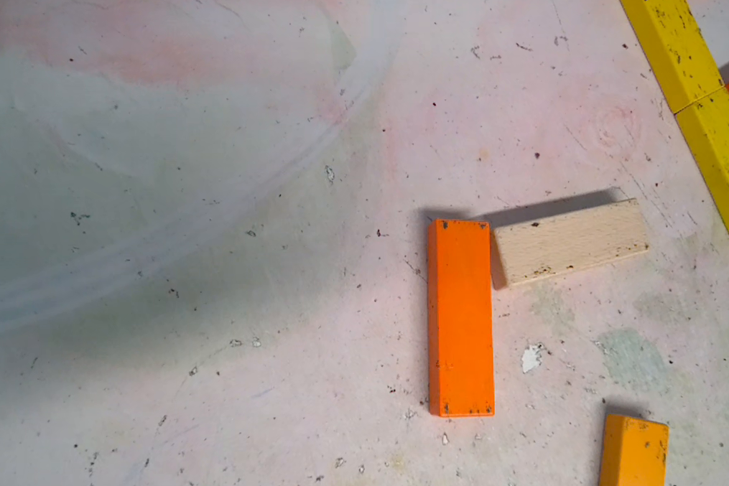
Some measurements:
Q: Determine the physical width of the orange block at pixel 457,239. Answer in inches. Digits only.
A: 1.2
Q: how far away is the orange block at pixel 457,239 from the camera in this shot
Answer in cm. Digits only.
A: 23.3
